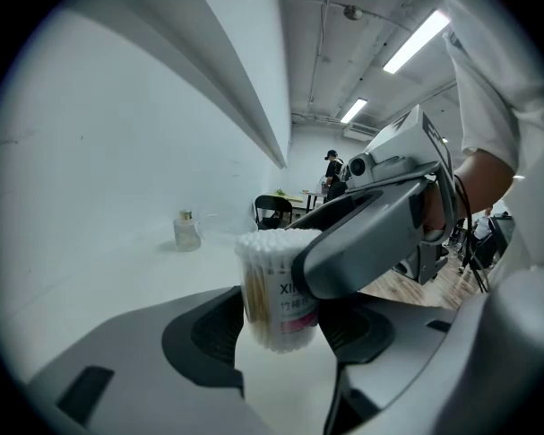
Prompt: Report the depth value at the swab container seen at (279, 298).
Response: 0.06 m

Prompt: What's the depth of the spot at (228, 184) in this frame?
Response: 0.92 m

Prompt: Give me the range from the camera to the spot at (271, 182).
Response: 2.56 m

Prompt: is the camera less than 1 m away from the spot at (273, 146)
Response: No

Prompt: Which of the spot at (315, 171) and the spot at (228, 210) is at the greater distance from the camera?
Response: The spot at (315, 171)

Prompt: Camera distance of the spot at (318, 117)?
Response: 3.41 m

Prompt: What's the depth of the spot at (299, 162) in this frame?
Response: 4.21 m

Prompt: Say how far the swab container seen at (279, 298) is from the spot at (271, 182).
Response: 2.60 m

